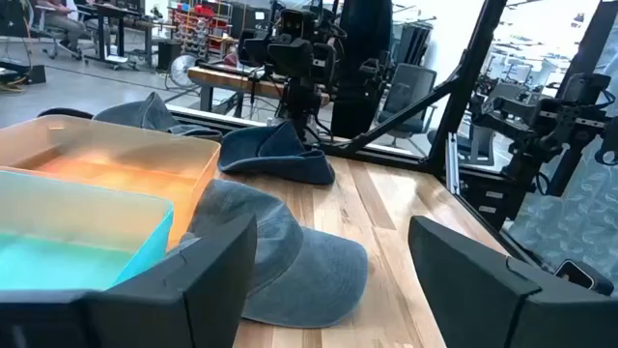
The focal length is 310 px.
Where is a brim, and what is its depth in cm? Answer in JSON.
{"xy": [312, 296], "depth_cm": 30.0}
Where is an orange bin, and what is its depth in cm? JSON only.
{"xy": [71, 149], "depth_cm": 49.2}
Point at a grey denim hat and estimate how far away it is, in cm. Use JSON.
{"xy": [310, 270], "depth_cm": 31.0}
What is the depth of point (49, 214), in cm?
32.2
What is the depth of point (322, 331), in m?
0.292
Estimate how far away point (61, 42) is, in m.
4.010
